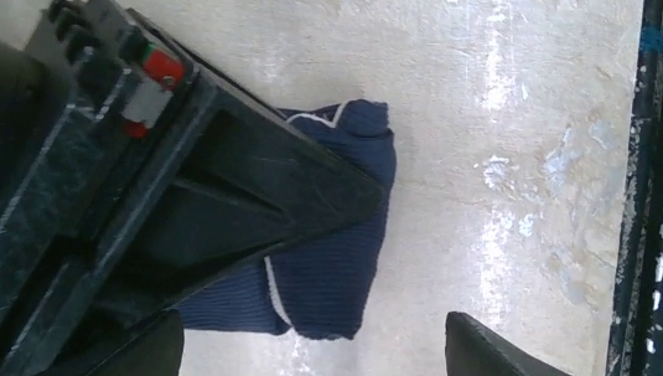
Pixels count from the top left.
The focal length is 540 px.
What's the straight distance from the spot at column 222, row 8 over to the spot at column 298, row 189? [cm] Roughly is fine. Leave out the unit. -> 8
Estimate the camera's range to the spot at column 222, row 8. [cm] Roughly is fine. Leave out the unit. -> 20
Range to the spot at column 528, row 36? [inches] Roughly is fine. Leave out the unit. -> 8
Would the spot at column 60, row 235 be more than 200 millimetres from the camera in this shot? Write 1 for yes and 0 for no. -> 0
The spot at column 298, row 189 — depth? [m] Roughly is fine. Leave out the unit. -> 0.16
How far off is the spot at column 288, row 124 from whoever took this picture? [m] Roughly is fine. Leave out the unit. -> 0.16
